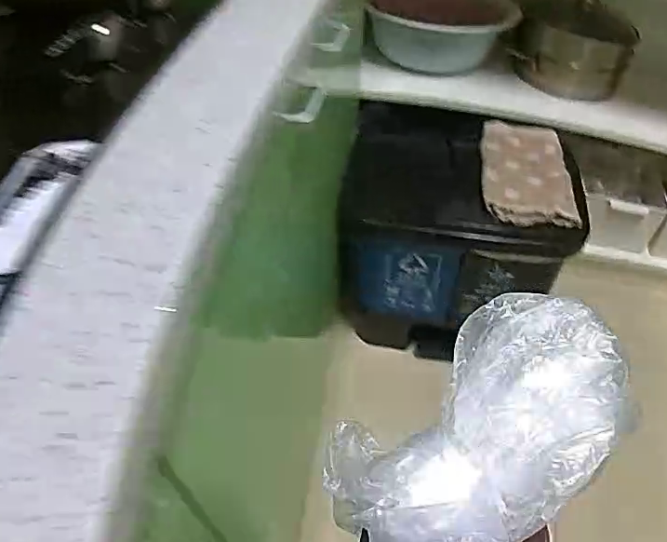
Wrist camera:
Prompt: Tell me how far into the scene point (x=6, y=420) sits, measured from the camera.
A. 1.5 inches
B. 8.7 inches
C. 2.7 inches
D. 4.8 inches
Response: B

Prompt: Estimate the distance between the camera and point (x=542, y=310).
A. 4.7 inches
B. 2.5 inches
C. 8.8 inches
Response: A

Prompt: Give the depth of point (x=600, y=374) relative to the camera.
A. 4.3 inches
B. 1.1 inches
C. 2.7 inches
D. 1.7 inches
Response: A

Prompt: Along the viewing direction, how far away is point (x=61, y=425)?
A. 8.7 inches
B. 16.3 inches
C. 4.6 inches
D. 30.7 inches
Response: A

